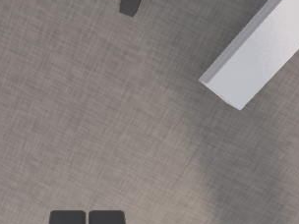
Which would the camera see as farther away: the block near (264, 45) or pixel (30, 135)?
It's pixel (30, 135).

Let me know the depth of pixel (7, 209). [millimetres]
340mm, roughly.

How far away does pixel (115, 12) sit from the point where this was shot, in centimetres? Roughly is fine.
Roughly 31cm.

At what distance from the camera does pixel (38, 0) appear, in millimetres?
Roughly 303mm.

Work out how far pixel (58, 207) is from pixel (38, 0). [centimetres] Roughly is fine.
Just about 22cm.

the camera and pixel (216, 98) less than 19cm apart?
no

